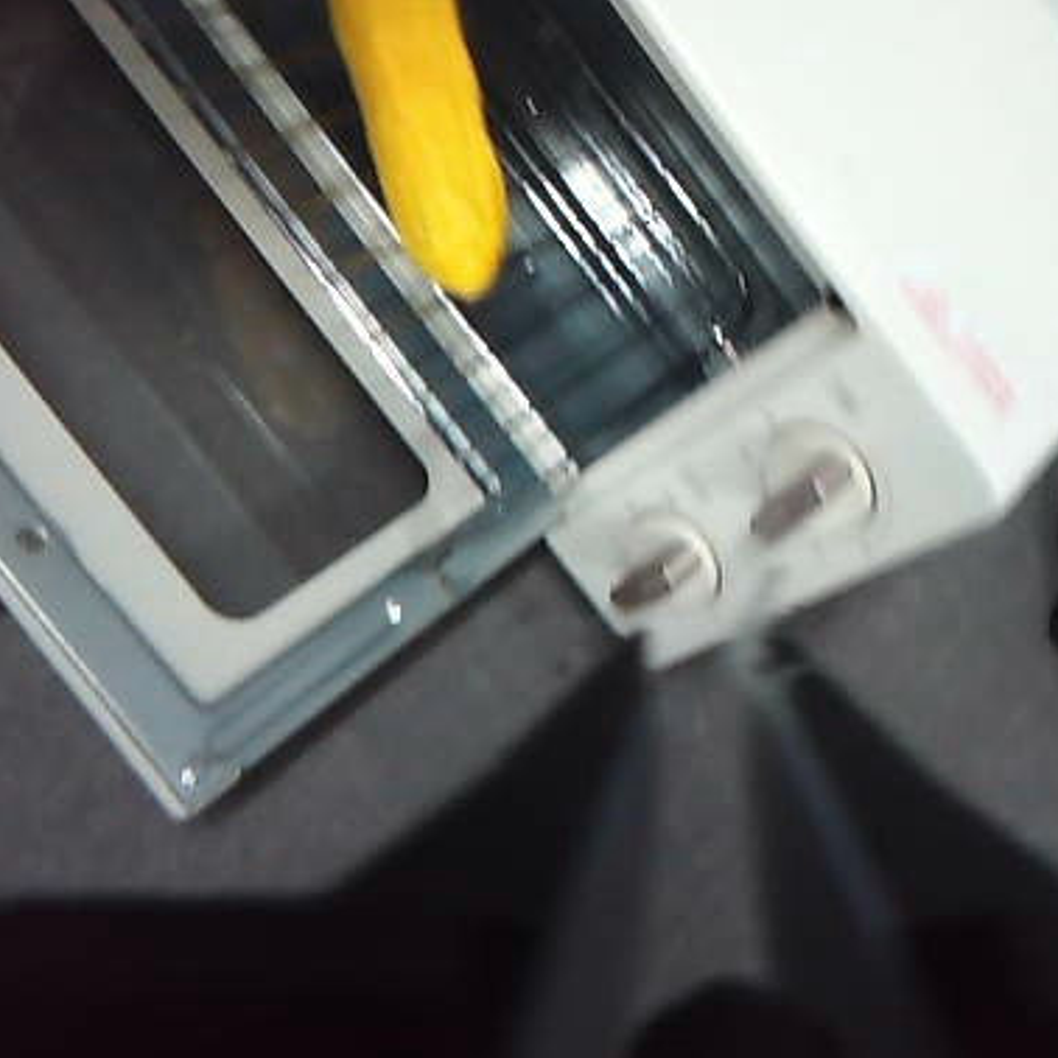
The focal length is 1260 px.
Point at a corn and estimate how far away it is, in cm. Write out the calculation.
Pixel: (418, 93)
Endpoints: (361, 115), (478, 87)
Apparent span = √((478 − 361)² + (115 − 87)²) = 120 px
True span ≈ 3.8 cm
Distance from the camera = focal length × true span ÷ apparent span = 1260 × 3.8 ÷ 120 = 39.9 cm
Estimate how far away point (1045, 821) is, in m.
0.60
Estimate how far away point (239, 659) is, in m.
0.37
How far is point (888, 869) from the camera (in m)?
0.08
